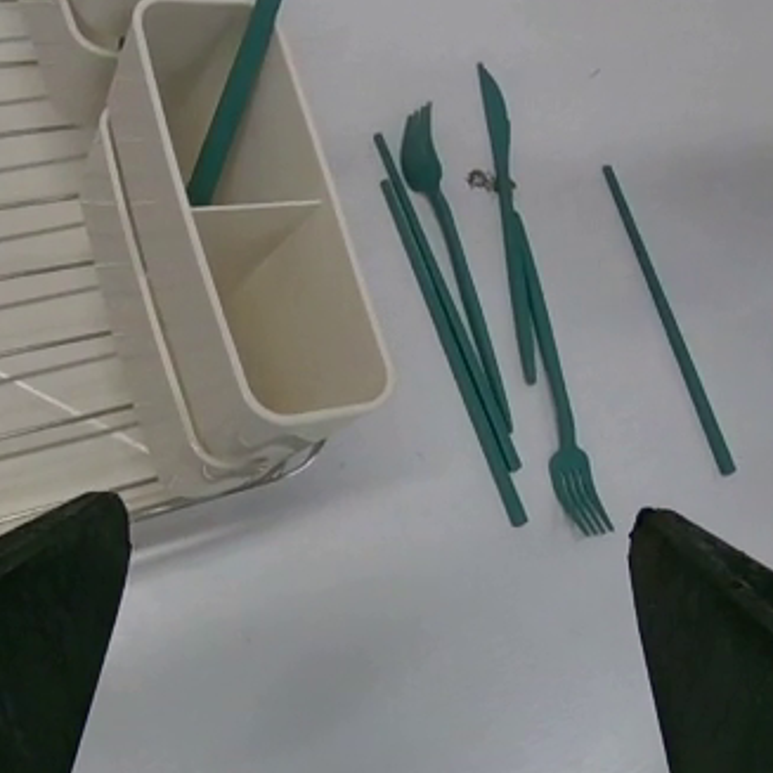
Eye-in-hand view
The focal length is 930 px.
If we keep only the pixel columns to the left of the fork near (570, 473)'s center, is the thin handle near (440, 202)'s center kept?
yes
Between the thin handle near (440, 202) and the fork near (570, 473), which has the larger pixel column number, counting from the image's left edge: the fork near (570, 473) or the thin handle near (440, 202)?
the fork
